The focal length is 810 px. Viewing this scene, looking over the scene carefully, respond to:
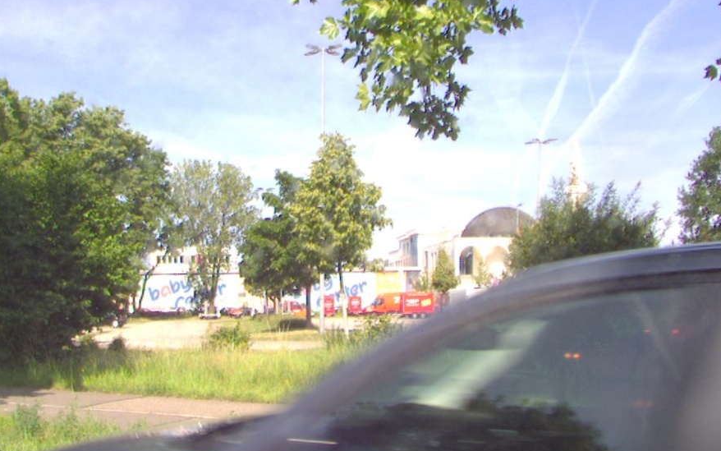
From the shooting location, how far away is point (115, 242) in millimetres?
19415

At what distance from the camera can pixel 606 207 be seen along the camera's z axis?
45.2 ft

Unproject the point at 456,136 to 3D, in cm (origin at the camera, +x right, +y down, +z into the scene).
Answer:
(81, -72, 731)

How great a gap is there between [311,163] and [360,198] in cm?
251

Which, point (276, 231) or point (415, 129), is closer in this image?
point (415, 129)

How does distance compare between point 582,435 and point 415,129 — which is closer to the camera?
point 582,435

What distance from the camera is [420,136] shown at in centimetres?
733

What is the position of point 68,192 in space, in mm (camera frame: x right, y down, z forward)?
(-7069, -796, 19002)

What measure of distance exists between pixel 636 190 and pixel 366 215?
10492mm

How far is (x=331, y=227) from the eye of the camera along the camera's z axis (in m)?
23.0

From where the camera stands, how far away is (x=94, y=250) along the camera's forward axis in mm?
18725

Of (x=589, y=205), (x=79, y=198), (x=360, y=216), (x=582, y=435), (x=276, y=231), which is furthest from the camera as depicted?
(x=276, y=231)

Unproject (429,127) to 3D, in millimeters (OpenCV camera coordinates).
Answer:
(570, -789, 7193)

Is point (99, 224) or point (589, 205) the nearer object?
point (589, 205)

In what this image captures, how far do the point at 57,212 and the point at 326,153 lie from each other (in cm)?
862

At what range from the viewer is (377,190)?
24.3 meters

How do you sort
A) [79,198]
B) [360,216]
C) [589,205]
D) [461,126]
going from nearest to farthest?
[461,126] → [589,205] → [79,198] → [360,216]

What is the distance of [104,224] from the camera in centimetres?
1943

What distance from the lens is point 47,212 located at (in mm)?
18184

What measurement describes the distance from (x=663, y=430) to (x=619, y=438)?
15cm

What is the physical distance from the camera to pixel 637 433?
304cm

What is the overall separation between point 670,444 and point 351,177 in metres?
20.9

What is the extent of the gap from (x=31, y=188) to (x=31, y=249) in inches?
57.2
